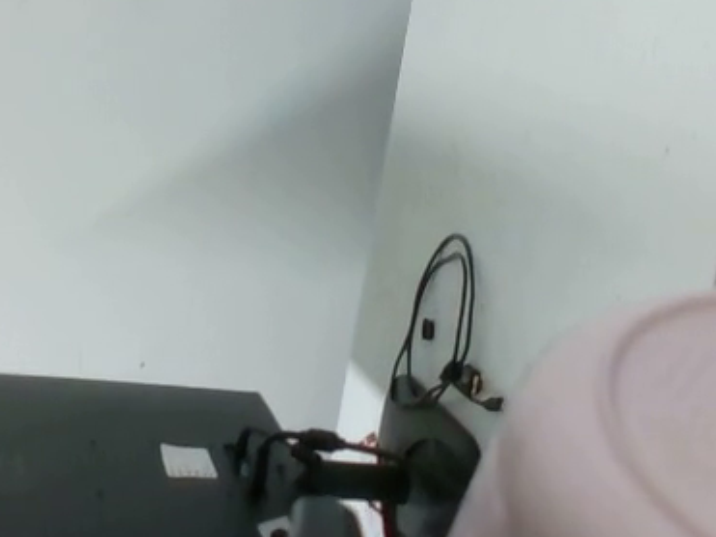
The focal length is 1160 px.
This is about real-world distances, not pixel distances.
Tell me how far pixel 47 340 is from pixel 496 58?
567 millimetres

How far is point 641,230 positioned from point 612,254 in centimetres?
3.2

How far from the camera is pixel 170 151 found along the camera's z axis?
3.931 feet

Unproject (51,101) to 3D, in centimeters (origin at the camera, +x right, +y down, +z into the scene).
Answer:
(-30.6, -16.8, 114.2)

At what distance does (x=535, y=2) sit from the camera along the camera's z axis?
2.931 feet

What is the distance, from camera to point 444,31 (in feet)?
3.487

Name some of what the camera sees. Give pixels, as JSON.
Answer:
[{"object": "dark panel", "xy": [66, 528]}]

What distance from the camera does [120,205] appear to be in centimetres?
119.5

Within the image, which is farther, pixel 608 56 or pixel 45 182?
pixel 45 182

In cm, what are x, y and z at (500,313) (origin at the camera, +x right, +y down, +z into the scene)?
(10.6, 3.4, 88.4)

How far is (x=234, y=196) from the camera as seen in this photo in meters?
1.234

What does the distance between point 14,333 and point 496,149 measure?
1.850ft

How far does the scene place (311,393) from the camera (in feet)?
4.363

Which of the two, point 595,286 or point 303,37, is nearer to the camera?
point 595,286

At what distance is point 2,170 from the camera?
3.752ft

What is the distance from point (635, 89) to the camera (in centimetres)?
75.1

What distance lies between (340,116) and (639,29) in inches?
20.94
